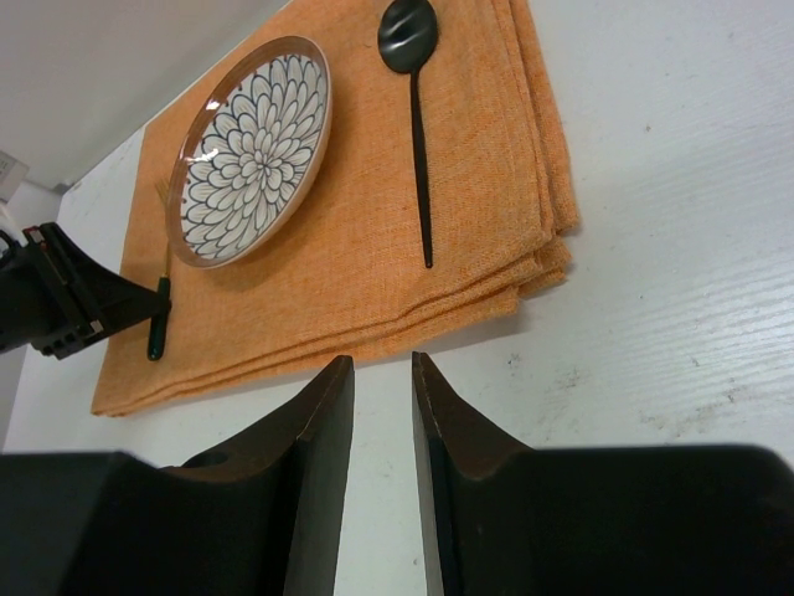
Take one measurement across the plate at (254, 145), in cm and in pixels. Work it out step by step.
Physical size ≈ 19.9 cm
Edge pixels: (191, 264), (312, 42)
Size in the image = √((312 − 191)² + (264 − 42)²) = 253 px
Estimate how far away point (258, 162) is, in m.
0.42
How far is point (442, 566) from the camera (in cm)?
7.0
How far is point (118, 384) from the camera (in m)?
0.44
